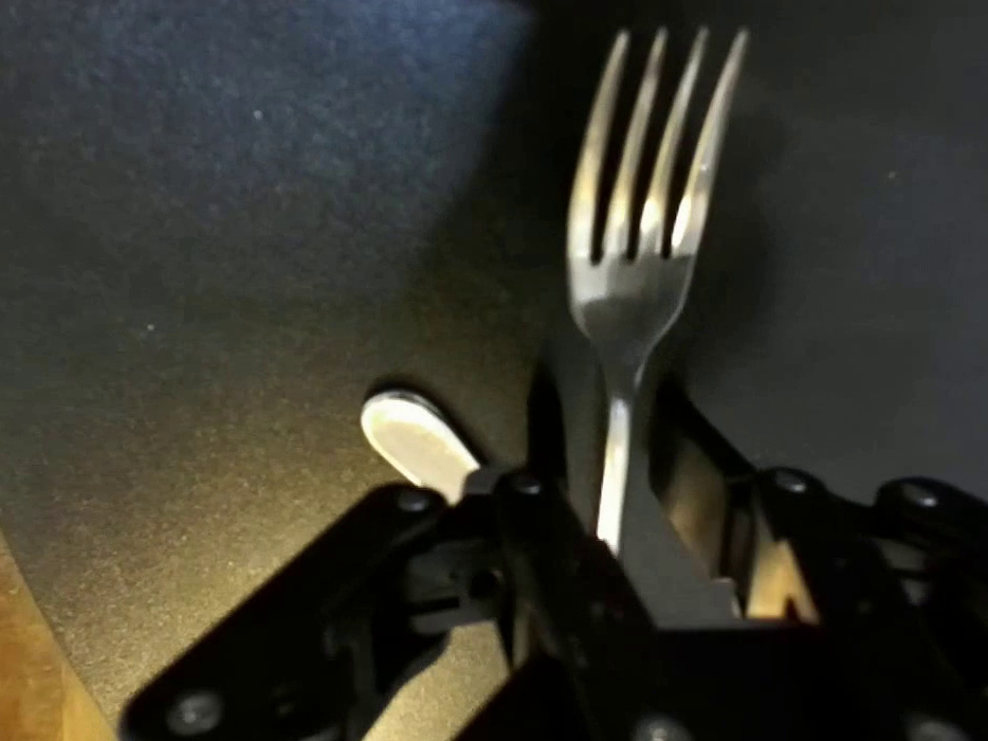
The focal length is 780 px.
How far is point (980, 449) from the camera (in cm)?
17.4
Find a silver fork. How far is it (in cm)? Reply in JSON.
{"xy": [628, 287], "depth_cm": 14.3}
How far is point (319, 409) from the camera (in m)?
0.17
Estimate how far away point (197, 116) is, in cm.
13.4
